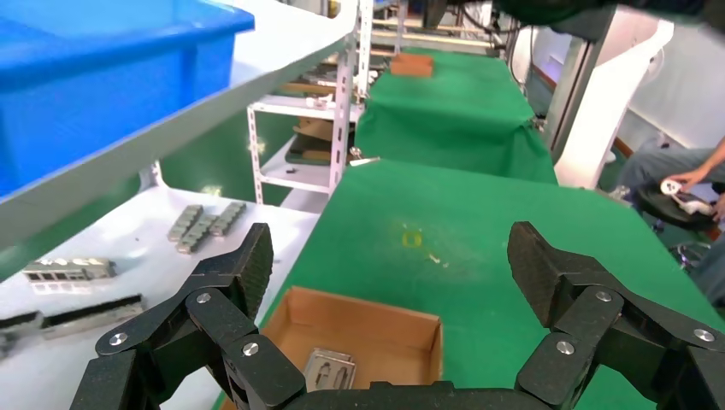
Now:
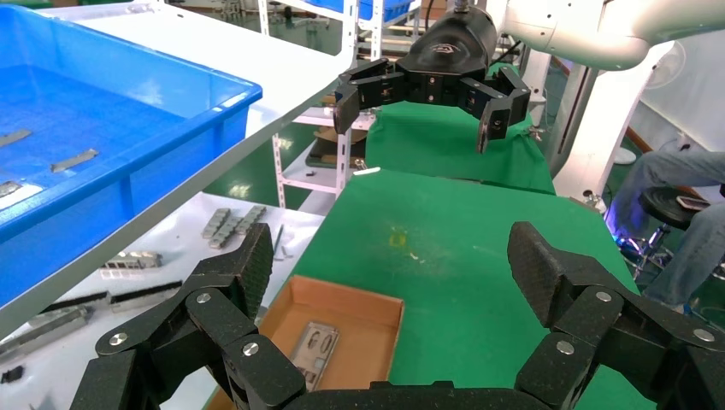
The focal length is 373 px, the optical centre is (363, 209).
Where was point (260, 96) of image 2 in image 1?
[251, 26]
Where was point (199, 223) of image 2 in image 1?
[164, 222]
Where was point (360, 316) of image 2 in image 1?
[380, 338]
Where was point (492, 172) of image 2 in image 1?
[492, 166]
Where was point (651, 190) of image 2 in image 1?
[645, 187]
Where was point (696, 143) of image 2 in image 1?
[675, 141]
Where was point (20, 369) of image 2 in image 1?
out of view
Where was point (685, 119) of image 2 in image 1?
[663, 118]
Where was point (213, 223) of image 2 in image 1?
[182, 222]
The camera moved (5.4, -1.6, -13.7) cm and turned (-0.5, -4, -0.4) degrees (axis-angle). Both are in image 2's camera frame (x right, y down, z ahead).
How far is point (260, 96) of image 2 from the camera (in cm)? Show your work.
Match in image 1: (251, 26)
Lens distortion: small
Without the rotation = (251, 26) rotated by (0.5, 4, 0.4) degrees = (280, 25)
Shift in y = 25 - 96 = -71 px
Pixels from centre = 25 - 209 = -184 px
Depth = (focal length · move down - pixels from centre · move ahead) / shift = (373 · (-1.6) - (-184) · (-13.7)) / (-71) = (-596.8 - 2520.8) / (-71) = -3117.6 / (-71) = 43.9 cm
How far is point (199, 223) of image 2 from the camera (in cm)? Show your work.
Match in image 1: (164, 222)
Lens distortion: small
Without the rotation = (164, 222) rotated by (0.5, 4, 0.4) degrees = (196, 217)
Shift in y = 217 - 223 = -6 px, too small to triangulate
Estimated depth ≈ 94.2 cm
